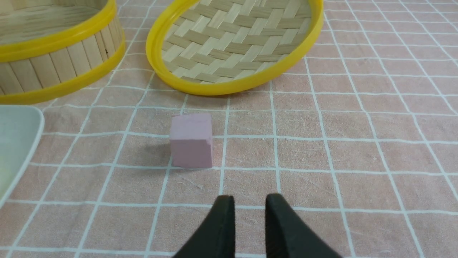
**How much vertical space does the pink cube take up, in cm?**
3.5 cm

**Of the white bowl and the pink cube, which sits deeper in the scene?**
the white bowl

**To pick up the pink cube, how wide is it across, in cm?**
3.4 cm

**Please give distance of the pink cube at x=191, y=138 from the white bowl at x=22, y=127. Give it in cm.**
16.9 cm

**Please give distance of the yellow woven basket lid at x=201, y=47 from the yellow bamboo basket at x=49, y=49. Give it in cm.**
17.5 cm

